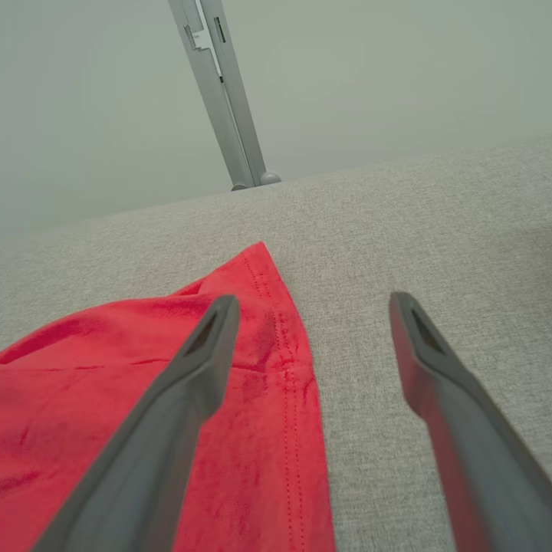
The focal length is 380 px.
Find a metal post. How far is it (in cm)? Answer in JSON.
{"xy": [215, 93], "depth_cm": 63.9}
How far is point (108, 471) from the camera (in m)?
0.060
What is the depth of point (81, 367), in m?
0.190
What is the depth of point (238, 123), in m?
0.672
